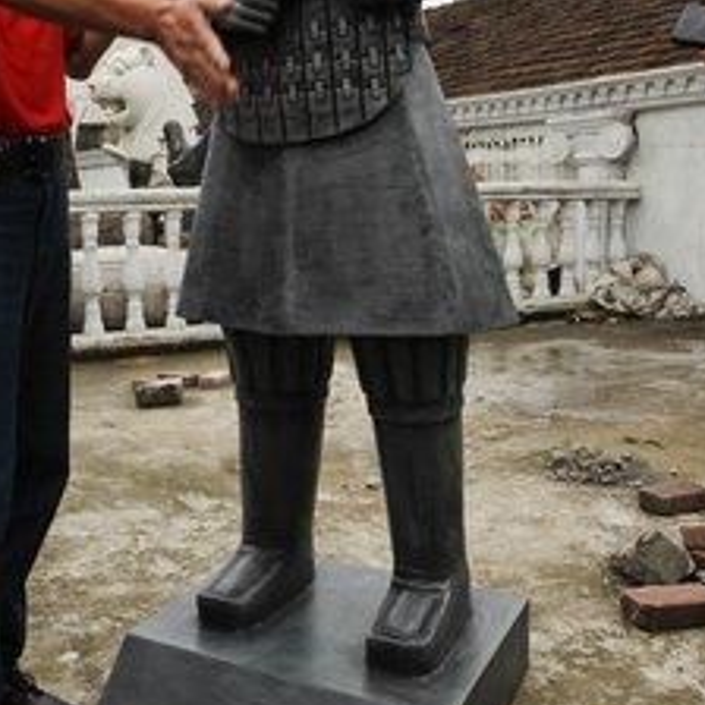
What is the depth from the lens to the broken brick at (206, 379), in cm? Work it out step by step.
Edge pixels: (183, 383), (230, 378)
Physical span parallel to the image plane ≈ 25.7 cm
Span in the image = √((230 - 183)² + (383 - 378)²) = 47 px
Focal length ≈ 1050 px
Depth = focal length · physical span / span in the image = 1050 · 25.7 / 47 = 574.1 cm
